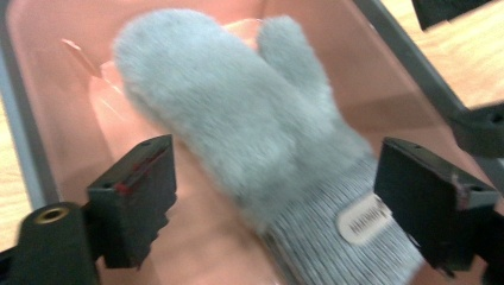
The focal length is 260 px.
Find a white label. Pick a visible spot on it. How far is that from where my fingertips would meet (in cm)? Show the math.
Where the fingertips would meet: at (274, 159), depth: about 11.4 cm
White label: at (364, 217), depth: about 13.5 cm
Ahead = object depth - fingertip depth = 13.5 - 11.4 = 2.1 cm
Right of the fingertips: about 4.9 cm
Down from the fingertips: about 3.2 cm
Total distance = sqrt(ahead^2 + right^2 + down^2) = sqrt(2.1^2 + 4.9^2 + 3.2^2) = 6.2 cm
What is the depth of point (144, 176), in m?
0.07
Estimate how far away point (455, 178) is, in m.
0.07
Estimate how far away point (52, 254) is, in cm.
4.9
